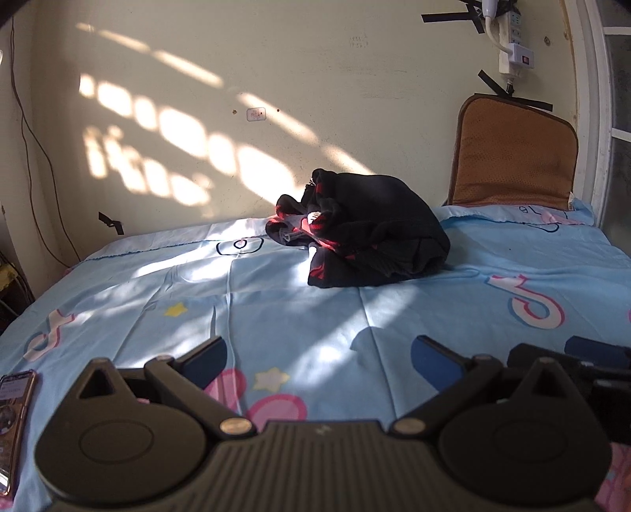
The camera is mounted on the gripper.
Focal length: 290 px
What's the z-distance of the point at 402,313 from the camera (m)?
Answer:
Roughly 0.272 m.
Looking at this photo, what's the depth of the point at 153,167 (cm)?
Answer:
Maybe 47.1 cm.
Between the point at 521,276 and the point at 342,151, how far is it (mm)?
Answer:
About 352 mm, straight-line.
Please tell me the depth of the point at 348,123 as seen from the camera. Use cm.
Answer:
46.2 cm.
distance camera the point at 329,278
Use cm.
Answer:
It's about 31.0 cm away.
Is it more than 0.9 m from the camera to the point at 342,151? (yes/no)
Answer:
No.
